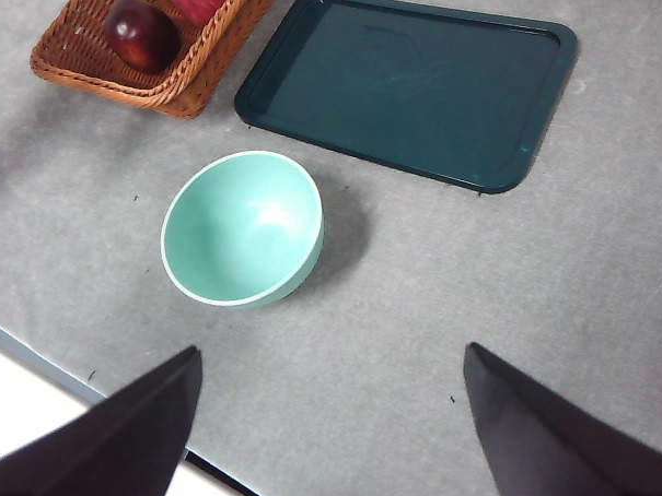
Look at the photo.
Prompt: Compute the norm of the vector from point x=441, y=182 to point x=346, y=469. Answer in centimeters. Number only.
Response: 21.4

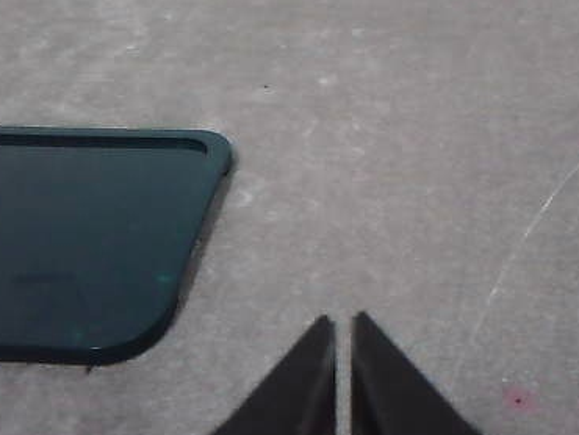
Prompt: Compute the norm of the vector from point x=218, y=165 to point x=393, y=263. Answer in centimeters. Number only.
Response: 11.2

